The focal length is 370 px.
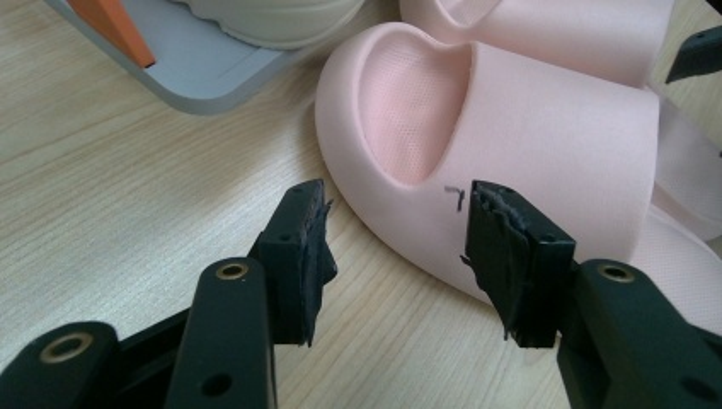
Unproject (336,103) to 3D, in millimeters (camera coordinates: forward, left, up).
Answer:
(160, 11, 44)

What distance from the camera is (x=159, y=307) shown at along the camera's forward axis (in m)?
0.137

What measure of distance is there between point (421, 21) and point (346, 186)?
0.355 feet

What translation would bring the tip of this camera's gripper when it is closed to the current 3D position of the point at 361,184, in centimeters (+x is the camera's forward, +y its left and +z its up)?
(4.6, 0.9, 1.6)

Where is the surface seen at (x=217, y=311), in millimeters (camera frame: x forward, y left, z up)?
(62, 24, -18)

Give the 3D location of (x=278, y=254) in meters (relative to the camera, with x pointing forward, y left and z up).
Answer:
(0.076, 0.017, -0.010)

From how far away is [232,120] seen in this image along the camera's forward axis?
0.174 m

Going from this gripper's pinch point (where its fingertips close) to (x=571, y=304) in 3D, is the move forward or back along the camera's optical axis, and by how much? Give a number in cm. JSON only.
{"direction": "back", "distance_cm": 4.0}

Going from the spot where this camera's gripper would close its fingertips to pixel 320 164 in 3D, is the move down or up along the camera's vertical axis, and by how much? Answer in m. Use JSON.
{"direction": "up", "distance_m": 0.027}

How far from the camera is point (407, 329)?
6.48 inches

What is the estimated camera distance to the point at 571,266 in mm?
73

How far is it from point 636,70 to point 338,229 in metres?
0.165

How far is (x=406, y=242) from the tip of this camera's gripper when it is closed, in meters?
0.051

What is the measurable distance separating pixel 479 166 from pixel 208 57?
5.17 inches

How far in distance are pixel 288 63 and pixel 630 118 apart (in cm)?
15.7

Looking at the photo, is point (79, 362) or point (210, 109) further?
point (210, 109)

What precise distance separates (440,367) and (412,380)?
0.015m

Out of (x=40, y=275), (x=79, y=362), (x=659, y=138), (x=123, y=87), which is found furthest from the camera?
(x=659, y=138)

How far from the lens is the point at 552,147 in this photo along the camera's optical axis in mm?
140

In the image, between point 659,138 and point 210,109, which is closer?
point 210,109

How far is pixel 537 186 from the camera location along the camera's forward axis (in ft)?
0.455

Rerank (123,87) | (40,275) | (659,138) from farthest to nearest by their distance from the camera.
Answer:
(659,138), (123,87), (40,275)

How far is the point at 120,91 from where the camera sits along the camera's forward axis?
16.2cm

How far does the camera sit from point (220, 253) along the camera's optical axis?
0.496 feet

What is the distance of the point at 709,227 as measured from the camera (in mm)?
261

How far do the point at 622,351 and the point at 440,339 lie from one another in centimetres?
12.1

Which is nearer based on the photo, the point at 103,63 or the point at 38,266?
the point at 38,266
